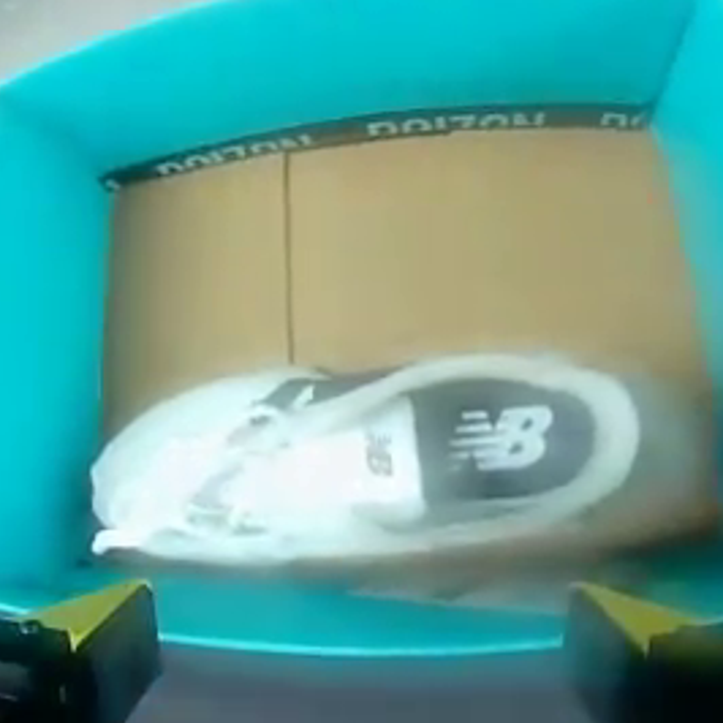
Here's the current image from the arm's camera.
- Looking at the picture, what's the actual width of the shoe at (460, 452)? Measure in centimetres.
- 7.9 centimetres
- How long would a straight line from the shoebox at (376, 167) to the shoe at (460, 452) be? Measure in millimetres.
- 212 millimetres
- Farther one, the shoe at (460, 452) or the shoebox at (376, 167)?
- the shoebox
